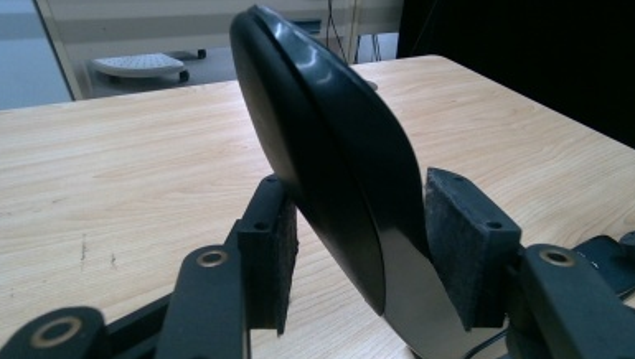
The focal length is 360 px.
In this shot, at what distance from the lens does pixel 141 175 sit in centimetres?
36.5

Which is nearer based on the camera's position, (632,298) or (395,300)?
(395,300)

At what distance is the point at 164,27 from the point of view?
1332 millimetres

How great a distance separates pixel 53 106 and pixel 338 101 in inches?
20.97

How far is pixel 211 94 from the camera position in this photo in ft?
1.695

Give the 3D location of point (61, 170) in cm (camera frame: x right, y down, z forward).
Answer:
(-25.7, -0.9, 36.3)

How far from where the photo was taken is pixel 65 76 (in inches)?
49.02

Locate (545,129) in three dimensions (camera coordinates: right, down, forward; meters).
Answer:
(0.328, -0.073, 0.507)

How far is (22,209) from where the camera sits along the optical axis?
0.317m

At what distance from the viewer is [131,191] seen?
0.345 meters

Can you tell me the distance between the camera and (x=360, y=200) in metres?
0.068

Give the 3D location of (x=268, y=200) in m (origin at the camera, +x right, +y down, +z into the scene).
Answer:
(-0.012, 0.005, 0.084)

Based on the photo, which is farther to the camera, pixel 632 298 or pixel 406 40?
pixel 406 40

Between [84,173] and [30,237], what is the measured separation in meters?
0.086

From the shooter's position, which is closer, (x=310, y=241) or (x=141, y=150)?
(x=310, y=241)

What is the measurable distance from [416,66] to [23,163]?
60.5 cm

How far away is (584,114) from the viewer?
1000 mm

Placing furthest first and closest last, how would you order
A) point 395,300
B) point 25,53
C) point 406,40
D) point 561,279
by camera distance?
point 406,40, point 25,53, point 395,300, point 561,279

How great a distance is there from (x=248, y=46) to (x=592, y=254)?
1.169 feet

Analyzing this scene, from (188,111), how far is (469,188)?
17.65 inches

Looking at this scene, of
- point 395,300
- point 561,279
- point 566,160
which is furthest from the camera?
point 566,160

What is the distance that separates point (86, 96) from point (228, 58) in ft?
2.880

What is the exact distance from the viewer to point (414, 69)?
2.160ft
